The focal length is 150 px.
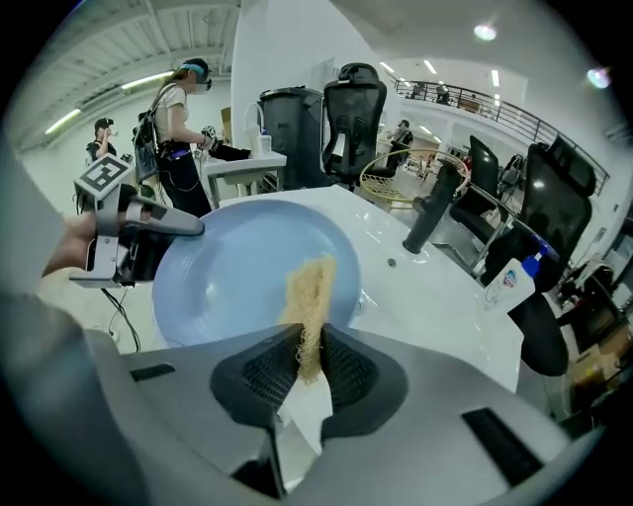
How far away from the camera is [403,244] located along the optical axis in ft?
1.019

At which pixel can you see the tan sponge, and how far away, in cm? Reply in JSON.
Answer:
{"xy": [309, 292], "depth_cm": 11.6}

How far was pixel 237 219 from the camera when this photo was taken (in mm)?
228

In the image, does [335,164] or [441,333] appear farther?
[335,164]

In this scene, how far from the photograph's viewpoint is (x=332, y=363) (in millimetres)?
86

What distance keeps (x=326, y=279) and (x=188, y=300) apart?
0.599ft

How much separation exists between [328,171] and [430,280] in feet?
3.761

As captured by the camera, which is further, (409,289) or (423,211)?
(409,289)

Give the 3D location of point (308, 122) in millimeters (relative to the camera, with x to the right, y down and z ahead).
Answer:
(-65, -1158, 1083)

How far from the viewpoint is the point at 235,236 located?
222mm

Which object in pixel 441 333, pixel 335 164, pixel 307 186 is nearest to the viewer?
pixel 441 333

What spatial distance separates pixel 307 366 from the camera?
9.5cm

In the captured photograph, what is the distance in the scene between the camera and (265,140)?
0.816 m

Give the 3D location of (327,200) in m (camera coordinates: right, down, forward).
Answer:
(0.038, -0.158, 0.440)

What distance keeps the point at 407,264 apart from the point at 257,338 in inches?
11.74

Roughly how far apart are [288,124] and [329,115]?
0.382m

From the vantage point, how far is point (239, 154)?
3.433 ft

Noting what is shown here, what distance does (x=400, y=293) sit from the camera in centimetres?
23.4
